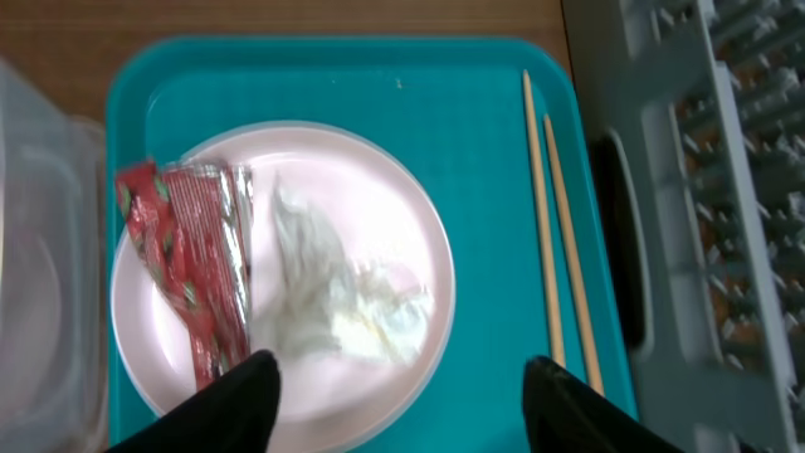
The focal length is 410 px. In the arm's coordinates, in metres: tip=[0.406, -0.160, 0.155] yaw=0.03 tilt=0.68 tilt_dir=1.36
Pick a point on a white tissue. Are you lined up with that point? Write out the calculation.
White tissue: pixel (335, 296)
Where the gripper would land if lowered vertically: (354, 334)
Offset right in the image ≈ -0.012 m
Offset up in the image ≈ 0.023 m
Image right, in the arm's axes = (cos(yaw), sin(yaw)) = (cos(0.03), sin(0.03)) = (1.000, 0.030)
Image up, in the arm's axes = (-sin(yaw), cos(yaw)) = (-0.030, 1.000)
Move = offset right * image right + offset up * image up = -0.012 * (1.000, 0.030) + 0.023 * (-0.030, 1.000) = (-0.013, 0.023) m
Target = tip + move = (0.406, -0.160) + (-0.013, 0.023) = (0.393, -0.137) m
Distance to move = sqrt((-0.013)^2 + 0.023^2) = 0.026 m
Lined up (within 0.02 m)? 0.026 >= 0.02, so no
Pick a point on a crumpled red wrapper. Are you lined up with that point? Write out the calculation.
Crumpled red wrapper: pixel (189, 272)
Where the gripper would land if lowered vertically: (354, 334)
Offset right in the image ≈ -0.086 m
Offset up in the image ≈ 0.033 m
Image right, in the arm's axes = (cos(yaw), sin(yaw)) = (cos(0.03), sin(0.03)) = (1.000, 0.030)
Image up, in the arm's axes = (-sin(yaw), cos(yaw)) = (-0.030, 1.000)
Move = offset right * image right + offset up * image up = -0.086 * (1.000, 0.030) + 0.033 * (-0.030, 1.000) = (-0.087, 0.030) m
Target = tip + move = (0.406, -0.160) + (-0.087, 0.030) = (0.319, -0.130) m
Distance to move = sqrt((-0.087)^2 + 0.030^2) = 0.092 m
Lined up (within 0.02 m)? 0.092 >= 0.02, so no
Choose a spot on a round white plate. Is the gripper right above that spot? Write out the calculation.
Round white plate: pixel (391, 176)
Where the gripper would land if lowered vertically: (354, 334)
Offset right in the image ≈ 0.019 m
Offset up in the image ≈ 0.094 m
Image right, in the arm's axes = (cos(yaw), sin(yaw)) = (cos(0.03), sin(0.03)) = (1.000, 0.030)
Image up, in the arm's axes = (-sin(yaw), cos(yaw)) = (-0.030, 1.000)
Move = offset right * image right + offset up * image up = 0.019 * (1.000, 0.030) + 0.094 * (-0.030, 1.000) = (0.016, 0.095) m
Target = tip + move = (0.406, -0.160) + (0.016, 0.095) = (0.422, -0.065) m
Distance to move = sqrt(0.016^2 + 0.095^2) = 0.096 m
Lined up (within 0.02 m)? 0.096 >= 0.02, so no
